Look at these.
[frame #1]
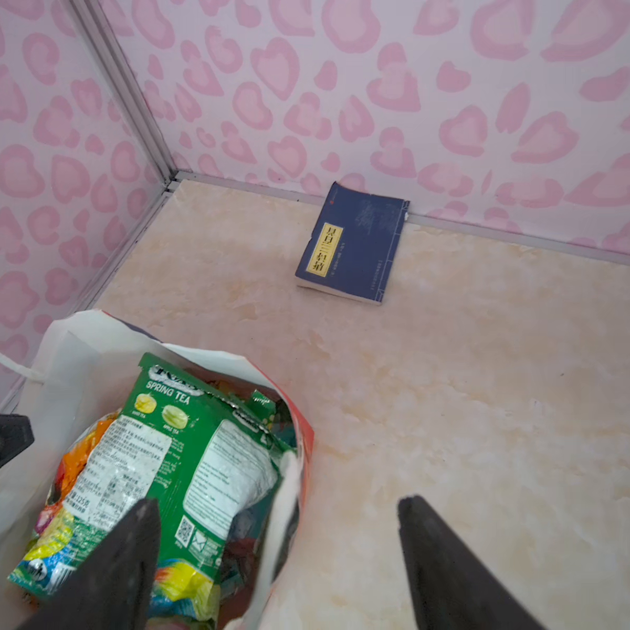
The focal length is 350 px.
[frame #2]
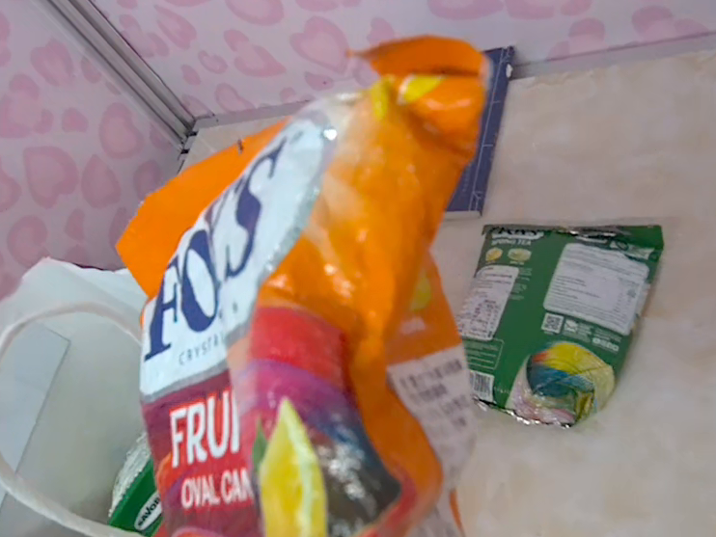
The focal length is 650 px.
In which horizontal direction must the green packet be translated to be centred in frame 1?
Right
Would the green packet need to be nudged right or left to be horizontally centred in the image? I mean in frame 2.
Left
